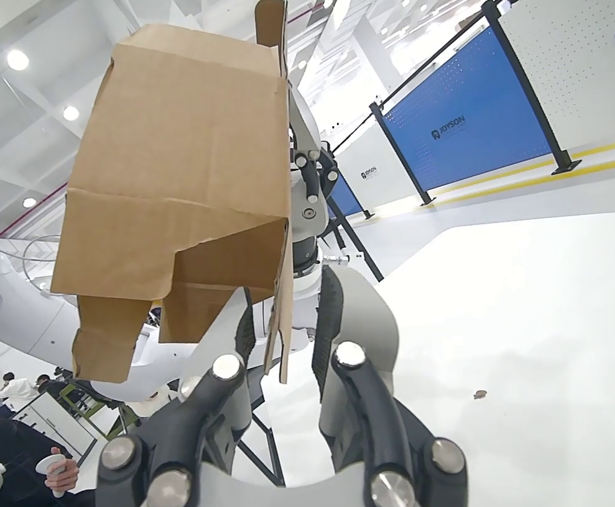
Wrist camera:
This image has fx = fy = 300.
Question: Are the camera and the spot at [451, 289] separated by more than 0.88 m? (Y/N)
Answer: N

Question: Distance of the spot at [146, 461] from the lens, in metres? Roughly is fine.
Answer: 0.06 m

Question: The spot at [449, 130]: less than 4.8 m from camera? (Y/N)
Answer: Y

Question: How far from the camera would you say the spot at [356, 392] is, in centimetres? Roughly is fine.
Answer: 7 cm

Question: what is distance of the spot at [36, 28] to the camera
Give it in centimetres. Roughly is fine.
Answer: 307 cm

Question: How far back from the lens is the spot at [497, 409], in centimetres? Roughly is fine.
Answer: 29 cm

